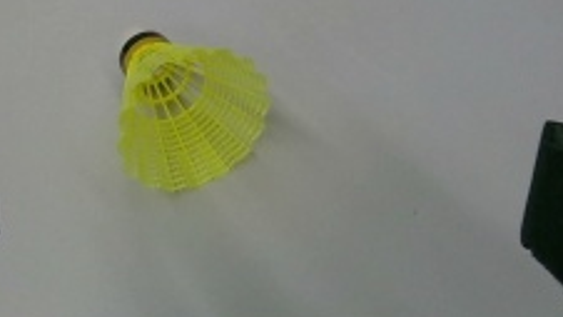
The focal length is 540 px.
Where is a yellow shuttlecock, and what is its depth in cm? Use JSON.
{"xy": [195, 108], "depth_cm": 24.9}
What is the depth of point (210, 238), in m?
0.213
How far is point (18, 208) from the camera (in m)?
0.230
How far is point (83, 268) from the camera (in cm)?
21.1
